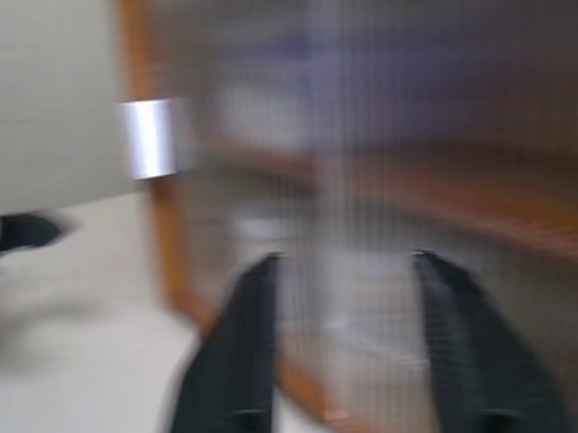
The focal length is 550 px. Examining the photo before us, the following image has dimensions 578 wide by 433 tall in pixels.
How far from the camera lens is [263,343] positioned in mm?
80

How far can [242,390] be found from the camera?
0.07 meters

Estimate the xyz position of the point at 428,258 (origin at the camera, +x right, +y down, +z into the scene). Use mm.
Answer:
(26, 8, 101)

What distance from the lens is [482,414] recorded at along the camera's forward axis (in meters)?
0.07

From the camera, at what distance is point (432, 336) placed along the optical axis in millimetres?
86

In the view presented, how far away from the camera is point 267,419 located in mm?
70

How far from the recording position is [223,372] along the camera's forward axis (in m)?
0.07

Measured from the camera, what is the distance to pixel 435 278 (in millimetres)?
93

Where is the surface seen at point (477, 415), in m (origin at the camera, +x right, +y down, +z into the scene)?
(0.024, 0.026, 0.068)

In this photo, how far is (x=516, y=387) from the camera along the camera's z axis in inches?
2.77

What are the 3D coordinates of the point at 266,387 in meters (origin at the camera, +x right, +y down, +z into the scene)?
(-0.003, 0.023, 0.072)

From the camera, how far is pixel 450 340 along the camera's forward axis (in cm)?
7.9
